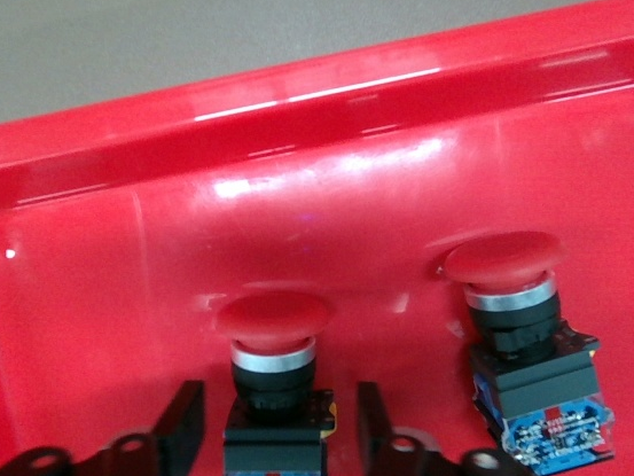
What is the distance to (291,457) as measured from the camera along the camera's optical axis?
0.146m

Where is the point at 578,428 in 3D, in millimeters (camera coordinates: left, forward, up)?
(-86, 147, -63)

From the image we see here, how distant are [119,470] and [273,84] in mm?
112

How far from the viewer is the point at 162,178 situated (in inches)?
6.57

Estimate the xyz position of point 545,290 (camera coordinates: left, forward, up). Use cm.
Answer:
(-7.3, 14.3, -1.7)

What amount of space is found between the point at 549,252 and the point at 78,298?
0.567 feet

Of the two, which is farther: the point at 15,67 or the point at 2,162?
the point at 15,67

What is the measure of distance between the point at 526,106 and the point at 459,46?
0.150 feet

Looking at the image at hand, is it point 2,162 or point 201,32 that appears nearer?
point 2,162

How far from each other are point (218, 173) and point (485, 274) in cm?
10.1

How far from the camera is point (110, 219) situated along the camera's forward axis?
0.168 metres

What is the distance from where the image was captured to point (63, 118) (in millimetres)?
137

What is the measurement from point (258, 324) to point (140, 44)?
0.371ft

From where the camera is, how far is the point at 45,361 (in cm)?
17.3

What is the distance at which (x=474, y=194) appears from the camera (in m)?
0.169

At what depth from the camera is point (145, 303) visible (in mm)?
171

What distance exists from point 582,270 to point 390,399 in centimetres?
9.0

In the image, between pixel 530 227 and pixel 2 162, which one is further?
pixel 530 227

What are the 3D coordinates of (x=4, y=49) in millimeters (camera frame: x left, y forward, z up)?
(119, 164, 71)

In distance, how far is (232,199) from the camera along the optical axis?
0.168m

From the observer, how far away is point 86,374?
0.174m
